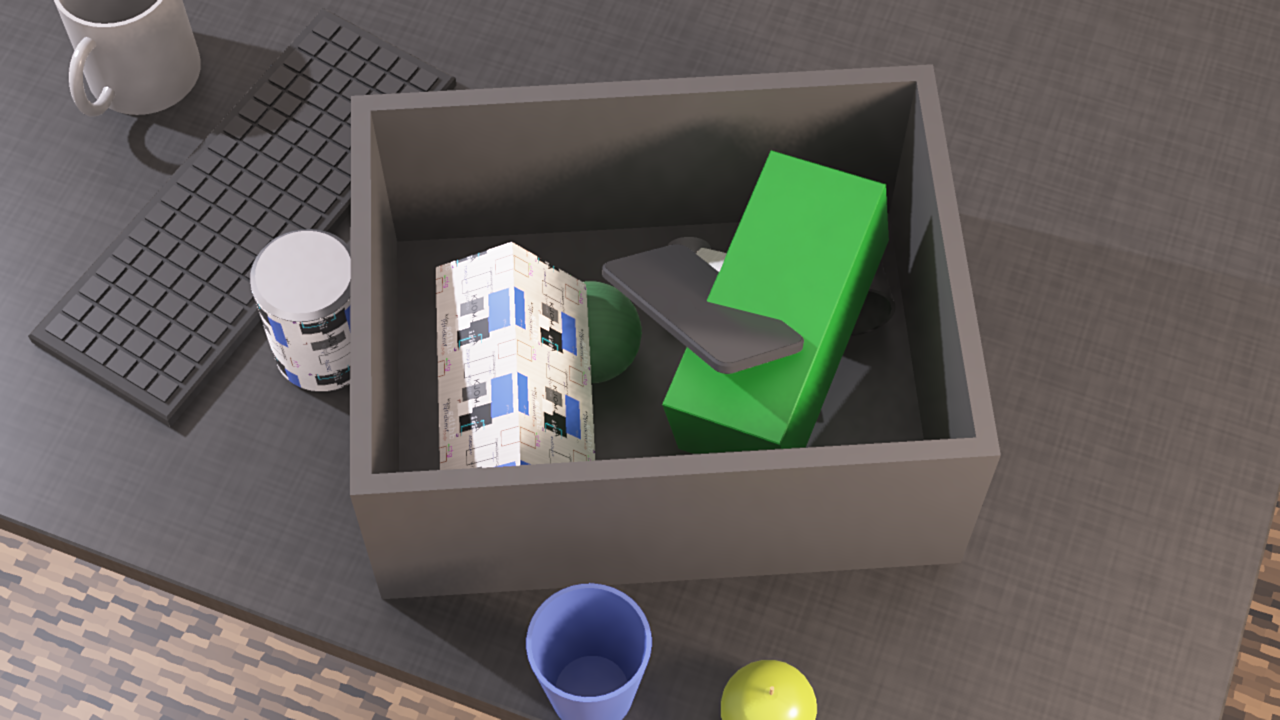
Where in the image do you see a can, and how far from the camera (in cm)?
(306, 306), 133.1 cm

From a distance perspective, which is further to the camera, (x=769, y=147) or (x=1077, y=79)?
(x=1077, y=79)

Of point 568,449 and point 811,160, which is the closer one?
point 568,449

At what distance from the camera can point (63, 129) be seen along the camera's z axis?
1.534m

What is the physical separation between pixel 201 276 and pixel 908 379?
525mm

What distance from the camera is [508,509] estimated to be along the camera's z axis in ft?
4.040

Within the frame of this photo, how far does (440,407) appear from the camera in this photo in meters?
1.292

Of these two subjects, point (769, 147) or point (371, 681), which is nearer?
point (769, 147)

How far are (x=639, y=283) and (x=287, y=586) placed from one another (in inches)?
12.64

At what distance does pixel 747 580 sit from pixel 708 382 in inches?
6.37

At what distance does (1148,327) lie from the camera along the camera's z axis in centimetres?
145.0

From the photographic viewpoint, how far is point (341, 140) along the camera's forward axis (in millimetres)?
1509

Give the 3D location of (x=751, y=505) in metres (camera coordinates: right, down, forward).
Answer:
(0.071, 0.093, 1.251)

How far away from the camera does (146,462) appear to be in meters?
1.396

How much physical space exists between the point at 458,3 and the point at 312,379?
1.211ft

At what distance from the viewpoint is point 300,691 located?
2234 millimetres

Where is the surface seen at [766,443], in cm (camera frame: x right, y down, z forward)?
(8.1, 5.4, 126.0)

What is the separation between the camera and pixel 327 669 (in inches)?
88.44
